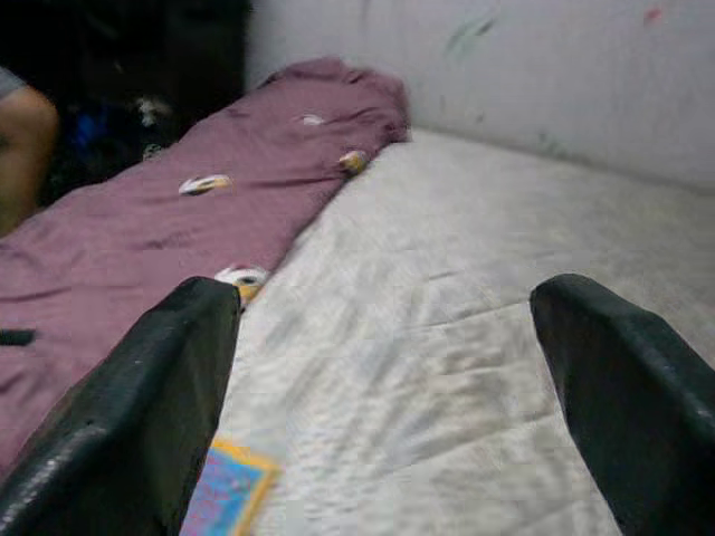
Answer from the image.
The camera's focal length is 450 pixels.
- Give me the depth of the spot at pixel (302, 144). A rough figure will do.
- roughly 1.04 m
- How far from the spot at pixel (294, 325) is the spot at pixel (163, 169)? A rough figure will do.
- roughly 0.51 m
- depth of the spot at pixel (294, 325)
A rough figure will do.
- roughly 0.61 m
